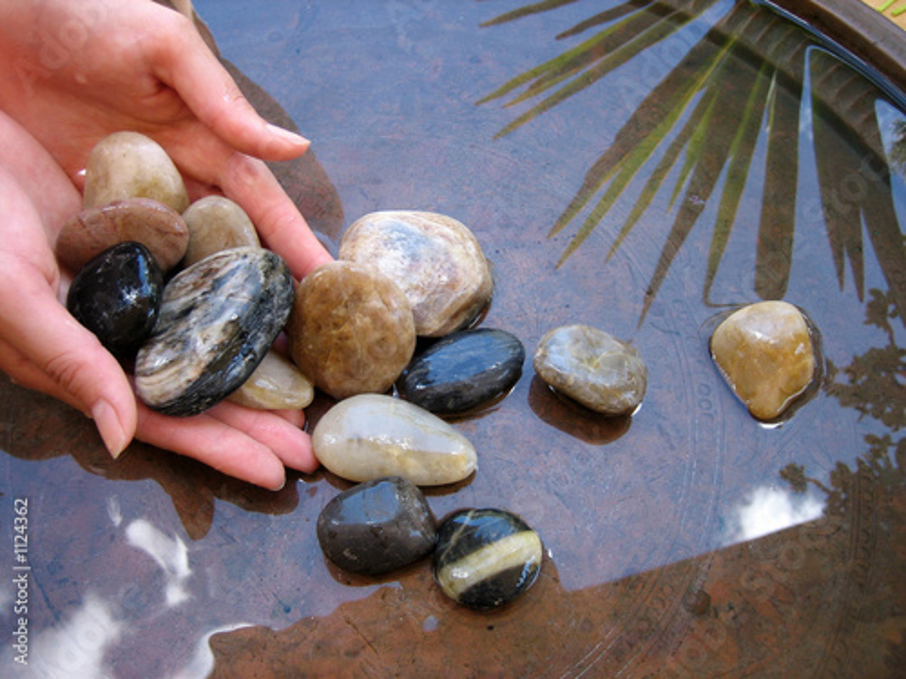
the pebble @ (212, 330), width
~3.7 cm
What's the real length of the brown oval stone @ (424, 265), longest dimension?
~5.5 cm
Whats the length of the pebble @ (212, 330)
~6.2 cm
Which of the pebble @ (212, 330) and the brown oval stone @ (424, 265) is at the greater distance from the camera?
the brown oval stone
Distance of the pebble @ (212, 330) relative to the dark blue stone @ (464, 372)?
~8.5 cm
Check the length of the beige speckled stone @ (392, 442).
~5.3 cm
